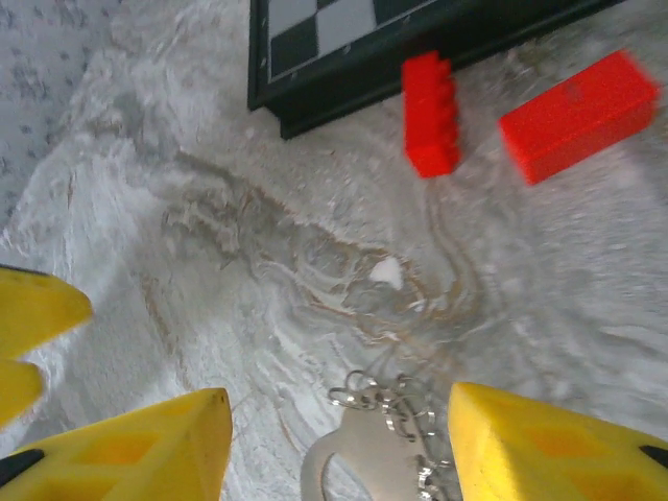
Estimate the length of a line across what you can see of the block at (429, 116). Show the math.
Real size: about 7.0 cm
Edges: (426, 54), (433, 177)
Size in the image = sqrt((433 - 426)^2 + (177 - 54)^2) = 123 px
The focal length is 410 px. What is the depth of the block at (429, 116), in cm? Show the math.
Depth = focal length * real size / size in the image = 410 * 7.0 / 123 = 23.3 cm
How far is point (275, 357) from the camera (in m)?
0.261
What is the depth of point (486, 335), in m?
0.204
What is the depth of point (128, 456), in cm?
7.2
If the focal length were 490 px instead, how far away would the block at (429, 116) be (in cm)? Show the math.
Depth = focal length * real size / size in the image = 490 * 7.0 / 123 = 27.9 cm
